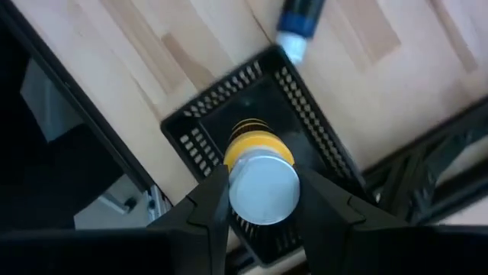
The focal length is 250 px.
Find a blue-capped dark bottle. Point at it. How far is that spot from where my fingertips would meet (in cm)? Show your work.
Where the fingertips would meet: at (267, 178), depth ≈ 10.9 cm
Blue-capped dark bottle: at (295, 27), depth ≈ 19.8 cm
Forward = object depth - fingertip depth = 19.8 - 10.9 = 8.9 cm
Right of the fingertips ≈ 3.1 cm
Down from the fingertips ≈ -10.5 cm
Total distance = sqrt(forward^2 + right^2 + down^2) = sqrt(8.9^2 + 3.1^2 + (-10.5)^2) = 14.1 cm
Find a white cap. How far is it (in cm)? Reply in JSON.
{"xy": [292, 42], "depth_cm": 20.2}
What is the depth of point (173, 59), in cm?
24.2
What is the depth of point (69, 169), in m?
0.51
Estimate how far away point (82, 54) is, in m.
0.25
